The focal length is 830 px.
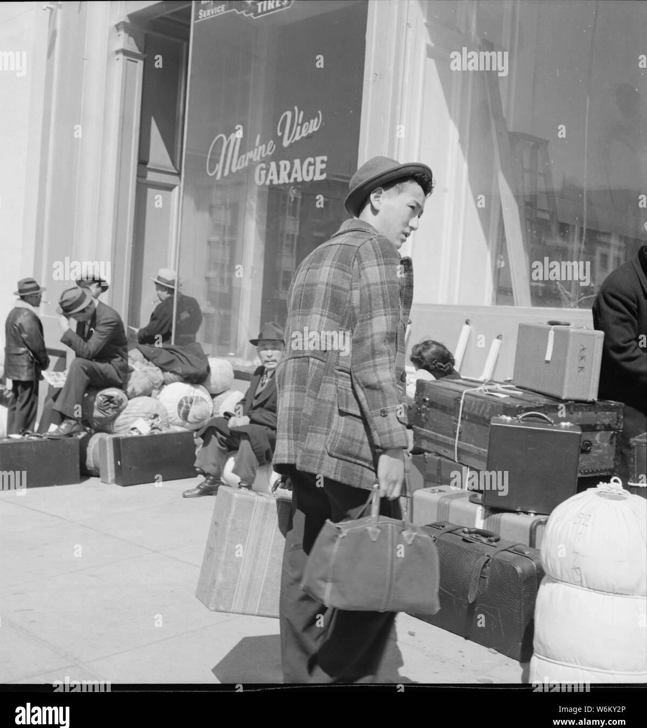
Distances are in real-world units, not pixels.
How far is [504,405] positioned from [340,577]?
88.8 inches

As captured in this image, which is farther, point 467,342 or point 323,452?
point 467,342

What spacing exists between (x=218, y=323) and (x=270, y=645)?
6.80 meters

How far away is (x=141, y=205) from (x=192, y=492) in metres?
6.94

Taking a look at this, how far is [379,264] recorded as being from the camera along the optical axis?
286cm

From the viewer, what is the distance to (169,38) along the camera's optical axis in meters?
12.4

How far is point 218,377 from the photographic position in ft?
29.3

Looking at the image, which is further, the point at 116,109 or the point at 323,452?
the point at 116,109

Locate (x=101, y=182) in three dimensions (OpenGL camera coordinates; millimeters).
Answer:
(-3176, 2596, -11887)

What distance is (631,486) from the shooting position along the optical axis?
4348 mm

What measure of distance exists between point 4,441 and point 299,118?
4.74m

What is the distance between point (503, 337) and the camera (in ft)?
21.6

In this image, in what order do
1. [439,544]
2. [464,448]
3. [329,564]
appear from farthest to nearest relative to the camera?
[464,448] → [439,544] → [329,564]

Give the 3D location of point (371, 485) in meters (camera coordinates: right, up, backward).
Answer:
(0.16, -0.41, -2.84)

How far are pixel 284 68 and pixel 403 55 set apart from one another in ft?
8.30

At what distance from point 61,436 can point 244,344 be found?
3230 millimetres

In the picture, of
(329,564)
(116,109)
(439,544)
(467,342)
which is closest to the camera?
(329,564)

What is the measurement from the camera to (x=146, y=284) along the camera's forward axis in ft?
41.0

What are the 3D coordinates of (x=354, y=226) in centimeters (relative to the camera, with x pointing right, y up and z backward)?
(11, 50, -300)

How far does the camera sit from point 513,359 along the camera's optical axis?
641 cm

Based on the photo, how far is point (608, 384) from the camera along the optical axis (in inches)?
194

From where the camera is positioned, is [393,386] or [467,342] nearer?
[393,386]

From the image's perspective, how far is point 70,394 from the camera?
7553mm
